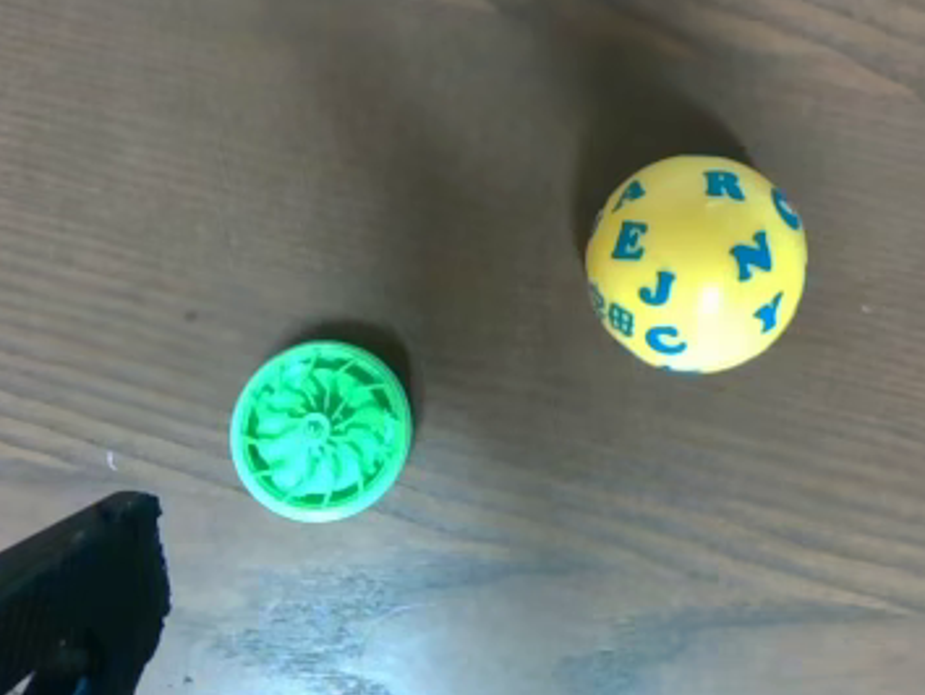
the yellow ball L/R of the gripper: right
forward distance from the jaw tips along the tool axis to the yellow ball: 5.4in
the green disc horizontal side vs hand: left
